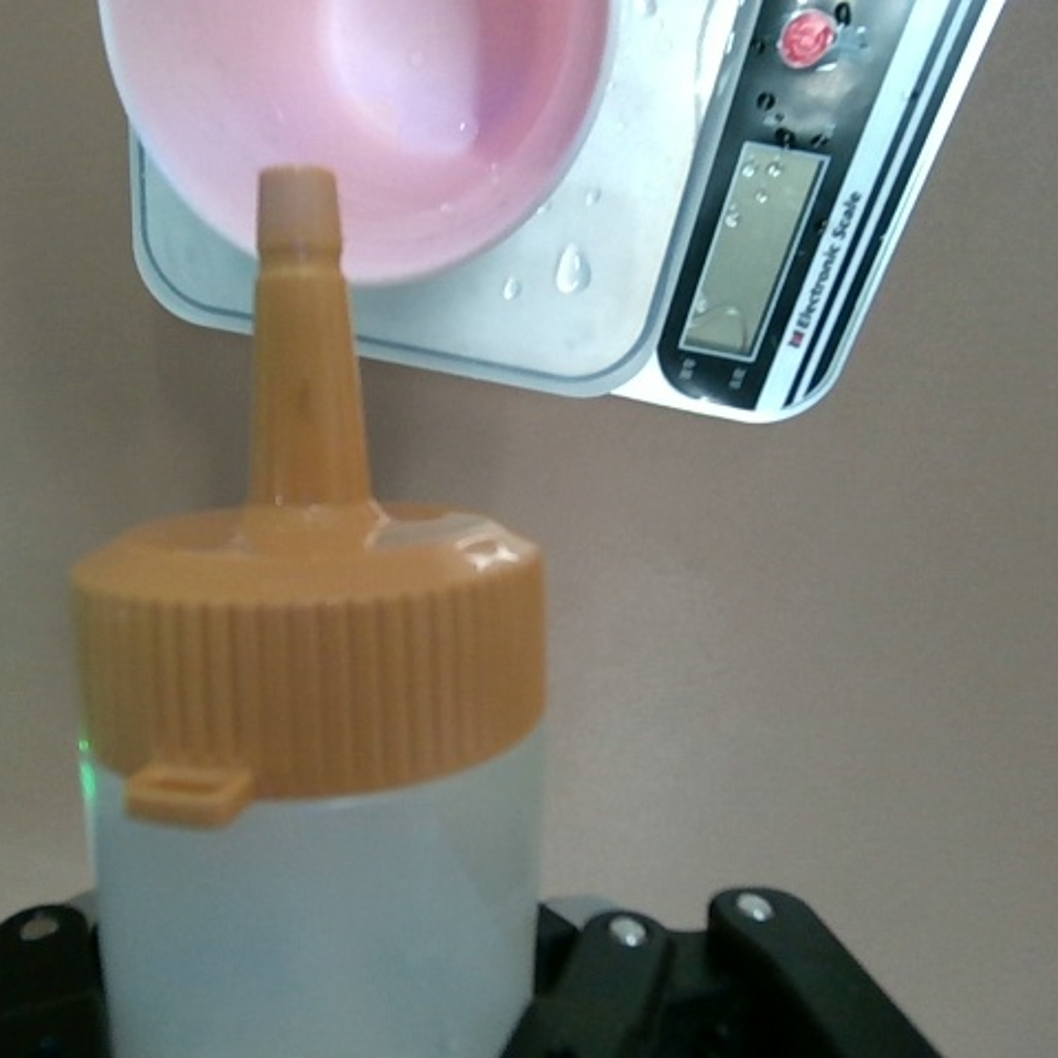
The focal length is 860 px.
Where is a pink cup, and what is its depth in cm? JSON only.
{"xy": [446, 109], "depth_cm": 19.8}
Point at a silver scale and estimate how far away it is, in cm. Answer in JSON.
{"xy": [702, 263], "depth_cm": 22.6}
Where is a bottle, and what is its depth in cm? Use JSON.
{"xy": [314, 662], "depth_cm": 7.2}
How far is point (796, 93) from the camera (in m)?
0.202
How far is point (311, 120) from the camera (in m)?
0.179
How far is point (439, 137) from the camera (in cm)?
20.0
